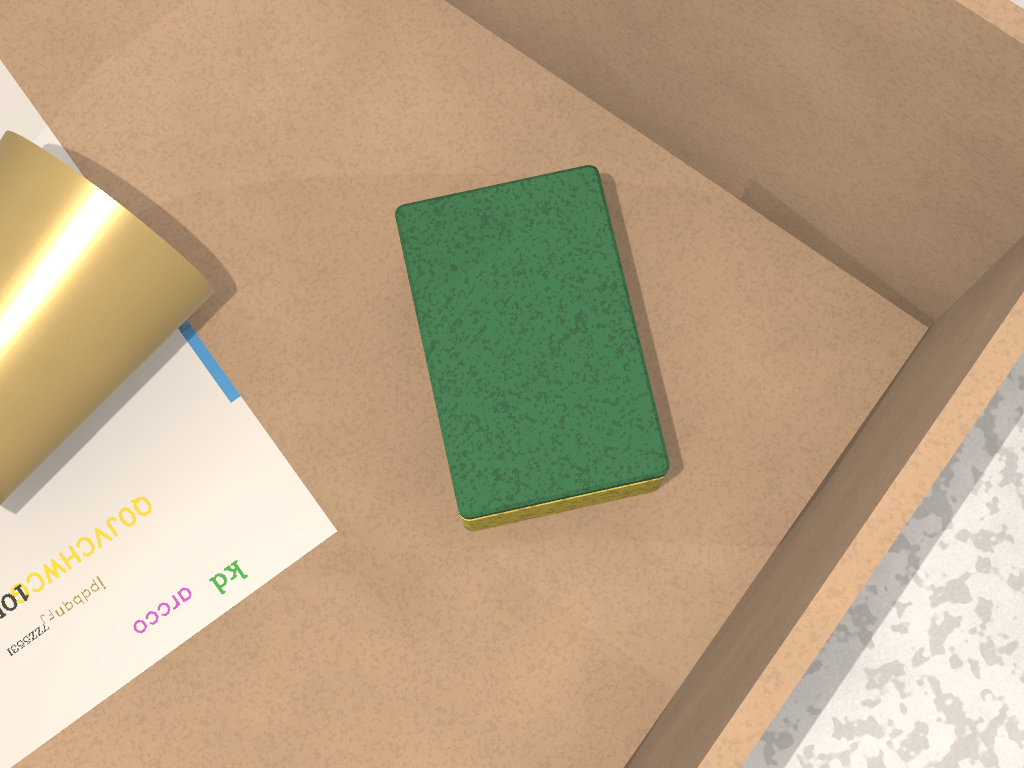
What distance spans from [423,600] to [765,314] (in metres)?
0.126

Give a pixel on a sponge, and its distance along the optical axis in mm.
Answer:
(532, 348), 436 mm

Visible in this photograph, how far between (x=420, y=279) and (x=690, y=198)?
9.0 centimetres

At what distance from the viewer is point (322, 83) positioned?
488 millimetres

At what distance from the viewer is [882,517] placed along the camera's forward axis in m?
0.294

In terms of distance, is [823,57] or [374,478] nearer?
[823,57]

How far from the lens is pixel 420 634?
0.456 metres

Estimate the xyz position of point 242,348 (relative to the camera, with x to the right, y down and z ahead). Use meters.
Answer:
(-0.077, -0.010, 0.472)

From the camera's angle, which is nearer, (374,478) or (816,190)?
(816,190)

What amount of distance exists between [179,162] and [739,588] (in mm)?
202

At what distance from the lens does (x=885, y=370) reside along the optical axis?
0.469 meters

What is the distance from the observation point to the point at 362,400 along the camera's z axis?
0.469 metres

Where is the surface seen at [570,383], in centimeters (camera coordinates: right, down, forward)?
(1.5, 0.0, 43.4)

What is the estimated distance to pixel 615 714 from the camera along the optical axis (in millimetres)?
451

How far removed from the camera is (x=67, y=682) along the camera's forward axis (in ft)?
1.490

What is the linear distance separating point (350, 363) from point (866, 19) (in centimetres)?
18.9

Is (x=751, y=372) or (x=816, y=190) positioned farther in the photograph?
(x=751, y=372)

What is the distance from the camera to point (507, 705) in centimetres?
45.2
